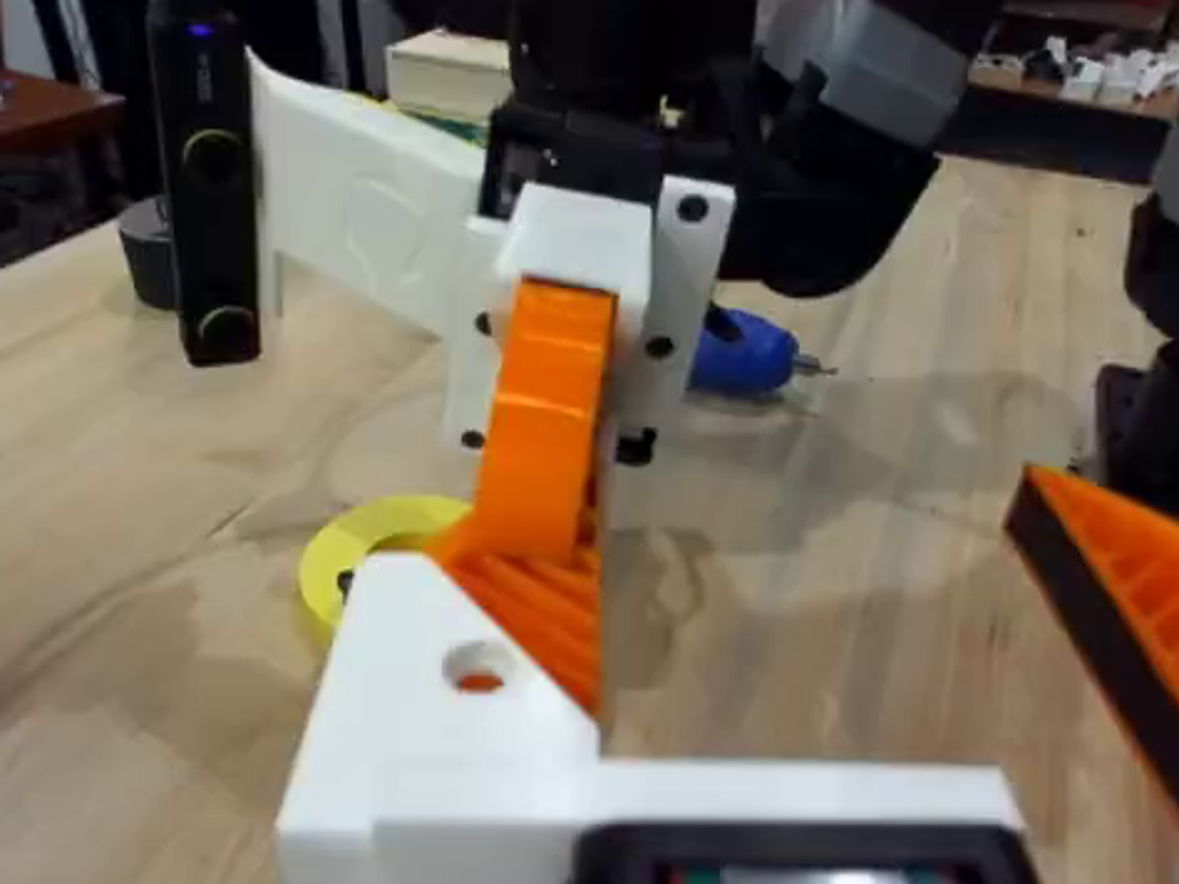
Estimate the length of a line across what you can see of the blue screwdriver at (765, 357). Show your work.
True span ≈ 4.0 cm
Opposite edges: (758, 395), (772, 324)
Span in pixels = √((772 - 758)² + (395 - 324)²) = 72 px
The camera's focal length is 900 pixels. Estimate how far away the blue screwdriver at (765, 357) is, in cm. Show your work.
Distance from the camera = focal length × true span / span in pixels = 900 × 4.0 / 72 = 50.0 cm
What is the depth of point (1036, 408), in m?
0.532
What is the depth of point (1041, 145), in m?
1.703
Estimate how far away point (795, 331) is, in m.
0.598
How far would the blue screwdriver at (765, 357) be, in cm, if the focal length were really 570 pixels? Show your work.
Distance from the camera = focal length × true span / span in pixels = 570 × 4.0 / 72 = 31.7 cm
